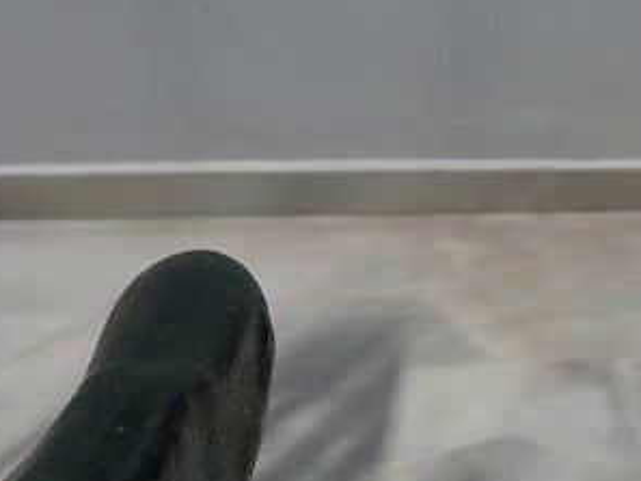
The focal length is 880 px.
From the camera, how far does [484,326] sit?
106.6 centimetres

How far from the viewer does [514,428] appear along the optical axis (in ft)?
3.129

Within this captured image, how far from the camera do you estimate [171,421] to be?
2.72 inches

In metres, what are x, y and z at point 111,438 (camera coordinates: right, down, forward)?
(-0.015, 0.015, 0.067)

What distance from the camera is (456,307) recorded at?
42.98 inches

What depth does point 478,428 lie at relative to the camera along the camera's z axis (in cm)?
95.6

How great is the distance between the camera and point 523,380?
3.283ft

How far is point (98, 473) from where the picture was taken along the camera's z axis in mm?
64

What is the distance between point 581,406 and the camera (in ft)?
3.188

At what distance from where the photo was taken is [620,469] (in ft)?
2.985
